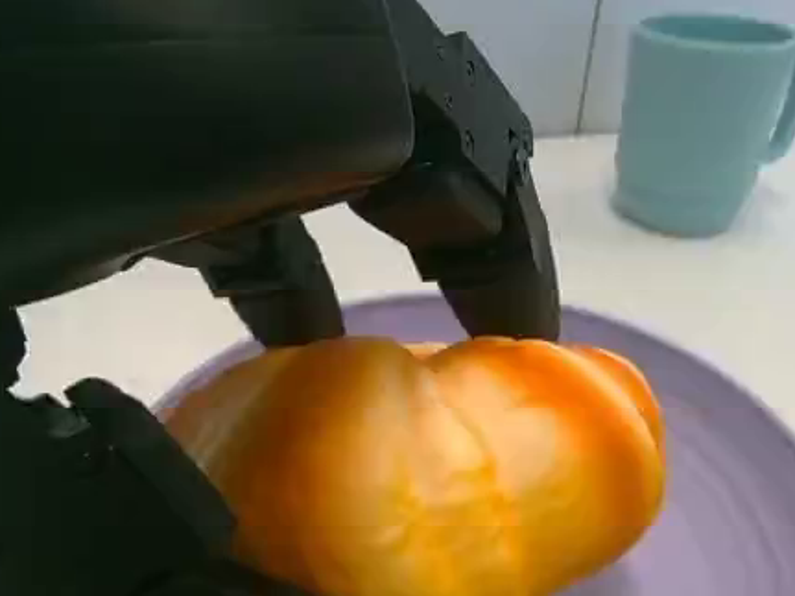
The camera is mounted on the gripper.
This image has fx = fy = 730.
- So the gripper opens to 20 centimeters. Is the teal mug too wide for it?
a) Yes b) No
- b)
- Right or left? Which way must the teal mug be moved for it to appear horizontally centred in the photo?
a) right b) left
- b)
